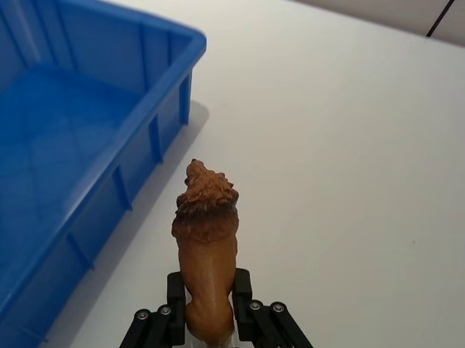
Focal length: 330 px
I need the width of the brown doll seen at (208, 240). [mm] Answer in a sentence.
The brown doll seen at (208, 240) is approximately 29 mm in width.
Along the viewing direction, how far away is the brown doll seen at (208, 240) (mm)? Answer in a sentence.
The estimated depth of the brown doll seen at (208, 240) from the camera is 156 mm.
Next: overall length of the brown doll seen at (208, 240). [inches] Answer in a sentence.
The length of the brown doll seen at (208, 240) is about 3.3 in.
